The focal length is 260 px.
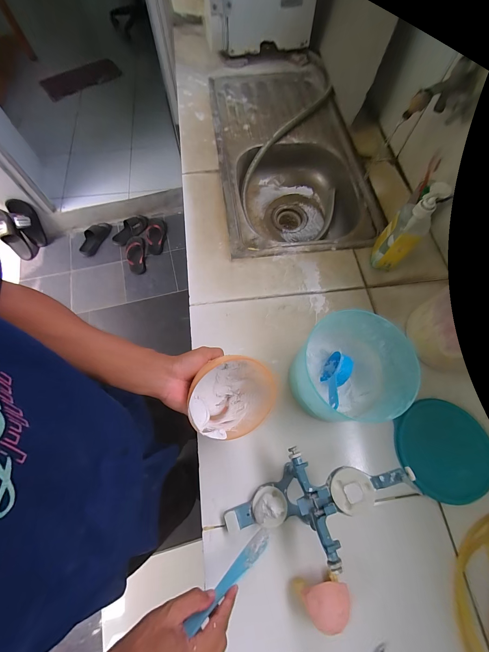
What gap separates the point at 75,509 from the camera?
26.1cm

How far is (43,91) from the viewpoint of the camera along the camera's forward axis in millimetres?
1848

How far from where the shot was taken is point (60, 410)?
0.848 feet

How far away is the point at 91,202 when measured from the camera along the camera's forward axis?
5.125 ft

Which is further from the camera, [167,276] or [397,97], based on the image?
[167,276]

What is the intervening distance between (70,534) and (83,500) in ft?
0.09

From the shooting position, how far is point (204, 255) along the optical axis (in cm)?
59.9

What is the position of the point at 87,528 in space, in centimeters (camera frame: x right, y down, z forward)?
(-16.5, 21.2, 27.2)

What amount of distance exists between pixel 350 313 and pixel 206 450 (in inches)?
13.05

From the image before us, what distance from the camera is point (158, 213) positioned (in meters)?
1.64

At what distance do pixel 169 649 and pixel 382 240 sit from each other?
2.295 ft

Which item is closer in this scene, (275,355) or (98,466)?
(98,466)

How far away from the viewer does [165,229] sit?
1.62 metres

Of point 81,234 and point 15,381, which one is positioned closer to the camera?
point 15,381

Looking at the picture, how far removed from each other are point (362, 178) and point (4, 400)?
33.09 inches

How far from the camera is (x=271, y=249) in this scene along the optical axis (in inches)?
24.11

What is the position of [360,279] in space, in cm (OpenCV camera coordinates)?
(26.4, -10.6, 59.4)

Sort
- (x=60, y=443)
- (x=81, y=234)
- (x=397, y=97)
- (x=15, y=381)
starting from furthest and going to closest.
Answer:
1. (x=81, y=234)
2. (x=397, y=97)
3. (x=60, y=443)
4. (x=15, y=381)

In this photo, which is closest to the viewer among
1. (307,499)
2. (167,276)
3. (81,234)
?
(307,499)

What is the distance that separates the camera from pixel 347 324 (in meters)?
0.43

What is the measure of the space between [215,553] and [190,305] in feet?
1.42

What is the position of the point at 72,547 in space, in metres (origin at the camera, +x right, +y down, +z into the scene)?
(-0.170, 0.219, 0.257)

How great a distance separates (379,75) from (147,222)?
1.36 metres
